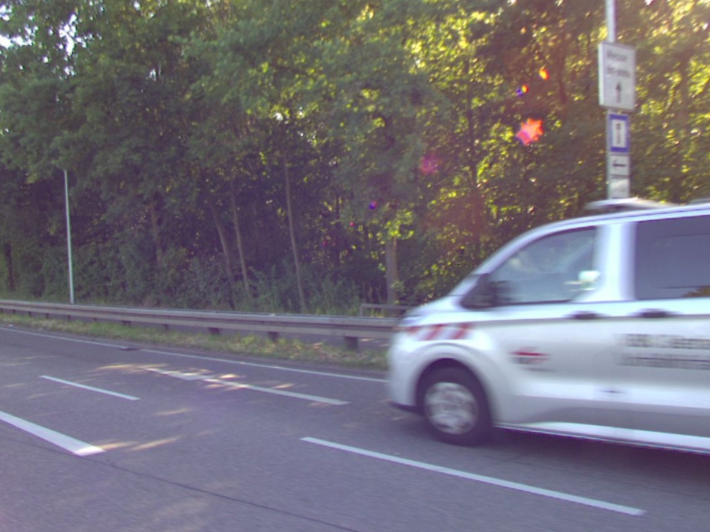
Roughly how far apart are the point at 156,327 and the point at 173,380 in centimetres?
637

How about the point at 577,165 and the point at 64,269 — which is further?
the point at 64,269

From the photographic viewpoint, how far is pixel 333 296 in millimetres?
18300

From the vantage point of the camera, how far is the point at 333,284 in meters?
18.2

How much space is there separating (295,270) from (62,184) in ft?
43.9

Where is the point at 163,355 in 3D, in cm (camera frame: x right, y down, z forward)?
(-381, 174, 1365)

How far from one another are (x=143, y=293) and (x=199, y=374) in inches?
531

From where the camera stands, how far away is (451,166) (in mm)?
15954

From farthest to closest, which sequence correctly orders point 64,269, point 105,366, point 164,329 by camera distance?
1. point 64,269
2. point 164,329
3. point 105,366

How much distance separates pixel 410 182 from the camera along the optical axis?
14.8 m

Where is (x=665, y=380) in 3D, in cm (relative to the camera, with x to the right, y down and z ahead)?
(212, 78, 522)

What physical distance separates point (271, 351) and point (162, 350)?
3.22 meters

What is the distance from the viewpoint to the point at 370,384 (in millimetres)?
9839

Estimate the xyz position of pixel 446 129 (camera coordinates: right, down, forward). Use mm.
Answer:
(1925, -2902, 15884)

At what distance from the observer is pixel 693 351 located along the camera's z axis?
5.06 m

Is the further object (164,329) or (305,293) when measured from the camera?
(305,293)

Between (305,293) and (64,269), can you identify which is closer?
(305,293)

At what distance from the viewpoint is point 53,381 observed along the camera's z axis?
10068mm

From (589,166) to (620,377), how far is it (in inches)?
321

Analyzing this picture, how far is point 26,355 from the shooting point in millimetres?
13727

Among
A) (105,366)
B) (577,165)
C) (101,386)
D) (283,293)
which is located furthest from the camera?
(283,293)

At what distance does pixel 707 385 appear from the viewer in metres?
5.05

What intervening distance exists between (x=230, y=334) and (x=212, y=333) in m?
2.58
